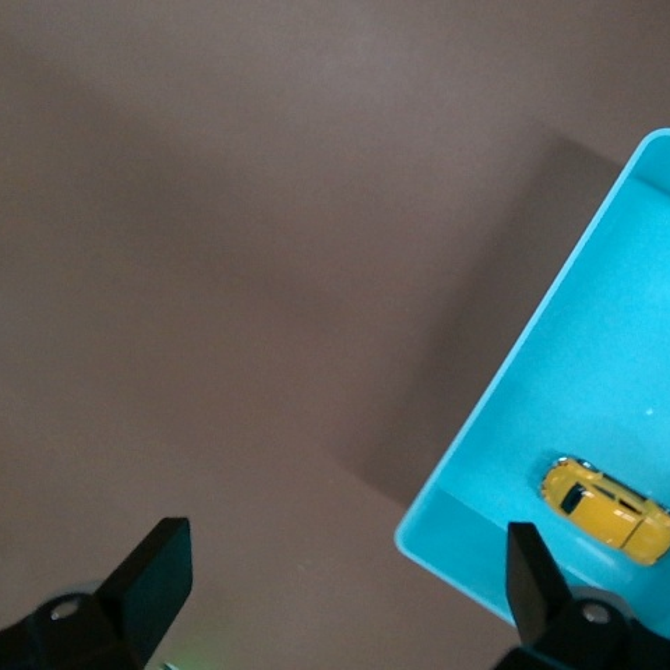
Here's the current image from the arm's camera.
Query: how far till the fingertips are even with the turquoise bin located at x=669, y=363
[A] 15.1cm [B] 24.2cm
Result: [B] 24.2cm
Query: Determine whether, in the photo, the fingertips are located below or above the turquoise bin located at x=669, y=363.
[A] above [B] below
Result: [B] below
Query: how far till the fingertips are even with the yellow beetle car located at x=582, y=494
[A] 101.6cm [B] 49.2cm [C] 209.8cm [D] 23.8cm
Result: [D] 23.8cm
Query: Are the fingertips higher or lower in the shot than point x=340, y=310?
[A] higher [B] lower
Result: [B] lower
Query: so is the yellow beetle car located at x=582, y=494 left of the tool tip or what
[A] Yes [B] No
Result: [B] No
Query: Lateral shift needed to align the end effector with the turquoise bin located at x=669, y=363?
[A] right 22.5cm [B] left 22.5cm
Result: [A] right 22.5cm
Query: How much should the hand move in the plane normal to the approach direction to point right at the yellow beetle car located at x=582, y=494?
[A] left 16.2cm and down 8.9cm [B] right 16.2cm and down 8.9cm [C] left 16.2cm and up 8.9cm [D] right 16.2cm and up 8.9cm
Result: [B] right 16.2cm and down 8.9cm
